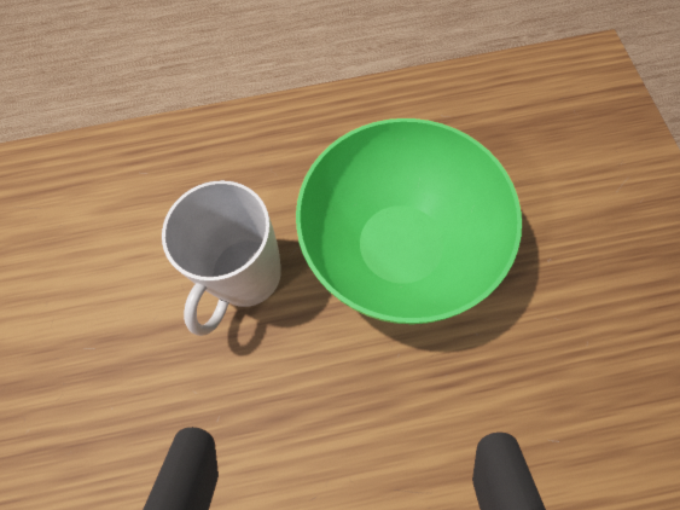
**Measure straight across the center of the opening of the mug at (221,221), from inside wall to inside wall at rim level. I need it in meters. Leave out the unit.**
0.084

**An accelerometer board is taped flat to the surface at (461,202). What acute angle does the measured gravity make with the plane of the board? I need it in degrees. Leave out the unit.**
43

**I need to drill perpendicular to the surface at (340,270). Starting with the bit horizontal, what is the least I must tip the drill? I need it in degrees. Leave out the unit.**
41

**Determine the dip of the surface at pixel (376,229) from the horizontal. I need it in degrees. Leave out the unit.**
0

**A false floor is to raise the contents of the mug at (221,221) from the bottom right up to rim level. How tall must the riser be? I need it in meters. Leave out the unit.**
0.113

